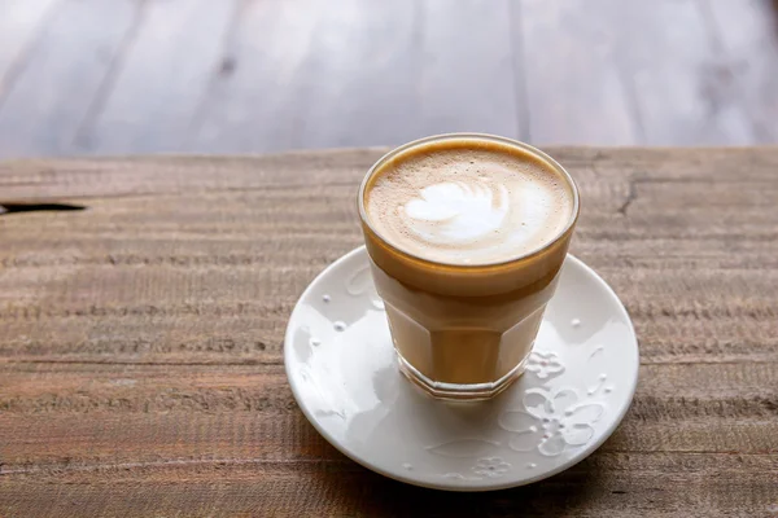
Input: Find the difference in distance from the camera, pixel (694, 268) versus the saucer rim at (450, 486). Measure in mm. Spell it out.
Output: One hundred twelve millimetres
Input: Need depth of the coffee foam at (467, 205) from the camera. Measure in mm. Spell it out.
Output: Four hundred ninety-nine millimetres
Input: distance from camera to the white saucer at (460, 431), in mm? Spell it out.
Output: Four hundred seventy-five millimetres
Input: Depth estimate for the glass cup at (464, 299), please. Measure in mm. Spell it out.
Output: Four hundred sixty-eight millimetres
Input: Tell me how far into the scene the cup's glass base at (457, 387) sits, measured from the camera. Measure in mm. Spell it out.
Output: Five hundred three millimetres
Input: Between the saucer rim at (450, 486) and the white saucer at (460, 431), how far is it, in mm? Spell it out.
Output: Thirty-four millimetres
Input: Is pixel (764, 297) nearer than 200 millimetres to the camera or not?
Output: No
